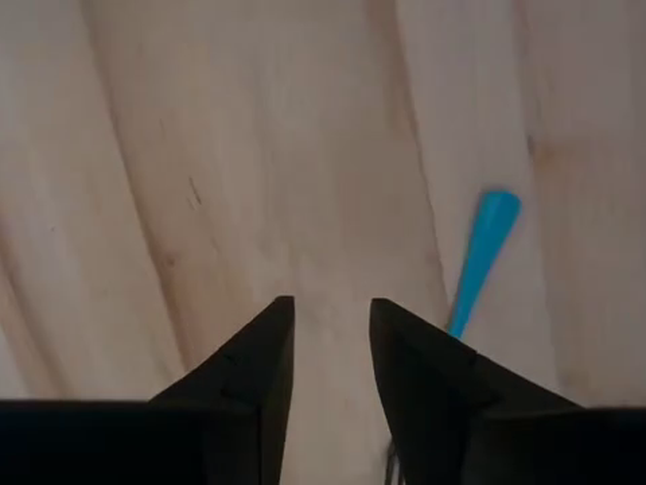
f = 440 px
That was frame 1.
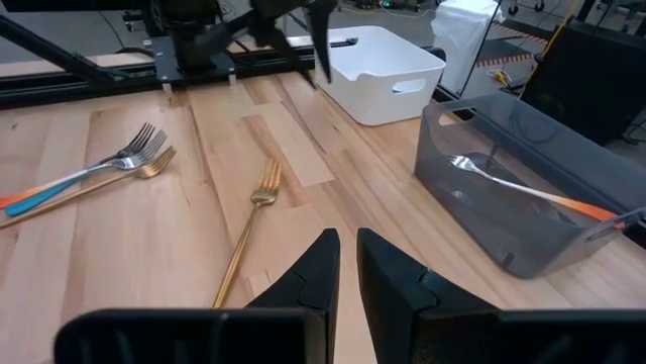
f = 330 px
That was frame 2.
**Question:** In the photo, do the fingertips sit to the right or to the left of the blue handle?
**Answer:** Right.

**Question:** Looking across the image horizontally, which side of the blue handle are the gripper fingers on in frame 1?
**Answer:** Left.

